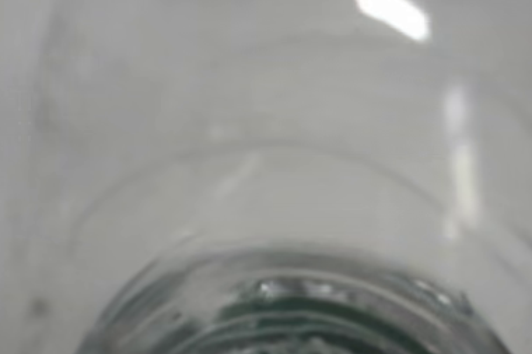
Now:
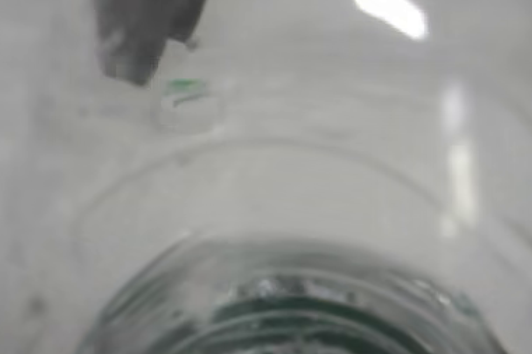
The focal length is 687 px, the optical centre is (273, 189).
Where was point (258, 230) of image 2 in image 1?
[252, 230]
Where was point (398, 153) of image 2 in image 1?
[392, 152]
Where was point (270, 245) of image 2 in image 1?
[265, 245]
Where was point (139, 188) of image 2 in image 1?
[132, 188]
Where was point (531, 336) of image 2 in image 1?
[527, 335]
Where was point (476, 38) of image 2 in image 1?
[470, 37]
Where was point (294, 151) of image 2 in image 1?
[288, 151]
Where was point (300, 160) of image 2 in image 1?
[294, 159]
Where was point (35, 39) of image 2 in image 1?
[27, 40]
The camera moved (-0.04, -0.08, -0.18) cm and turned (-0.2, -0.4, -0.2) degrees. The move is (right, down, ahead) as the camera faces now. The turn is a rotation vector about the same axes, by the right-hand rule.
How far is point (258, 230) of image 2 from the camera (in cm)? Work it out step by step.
Same point in image 1: (252, 230)
Lens distortion: small
Corrected for the turn = (252, 230) rotated by (0.2, 0.4, 0.2) degrees = (257, 228)
Disparity in y = 228 - 230 = -2 px, too small to triangulate
Depth by eye: about 24.1 cm
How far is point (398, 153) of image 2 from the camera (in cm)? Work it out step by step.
Same point in image 1: (392, 152)
Lens distortion: small
Corrected for the turn = (392, 152) rotated by (0.2, 0.4, 0.2) degrees = (397, 150)
Disparity in y = 150 - 153 = -3 px, too small to triangulate
Depth by eye: about 27.8 cm
